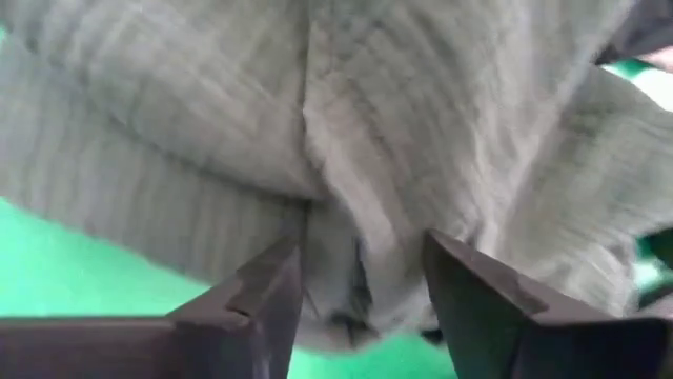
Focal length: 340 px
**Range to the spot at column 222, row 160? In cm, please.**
Somewhere near 9.9 cm.

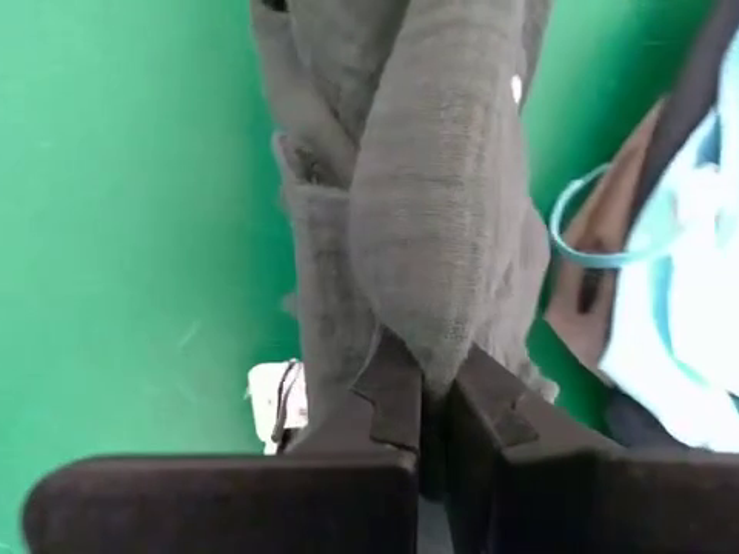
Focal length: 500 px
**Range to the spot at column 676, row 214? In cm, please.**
Somewhere near 21.6 cm.

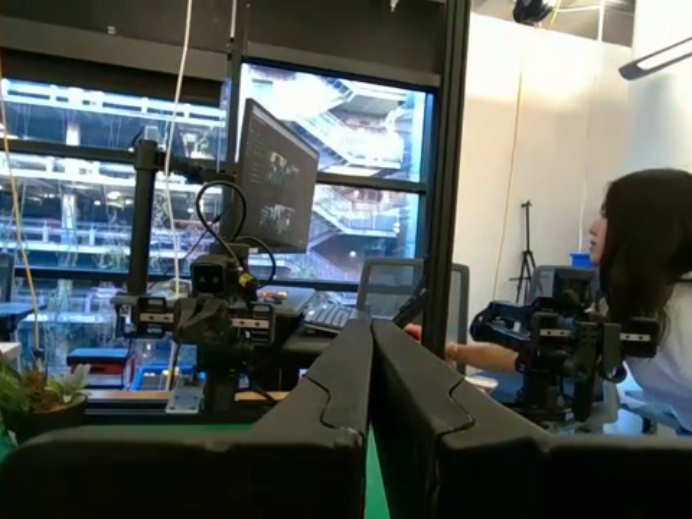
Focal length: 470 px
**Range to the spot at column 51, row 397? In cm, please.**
Somewhere near 56.8 cm.

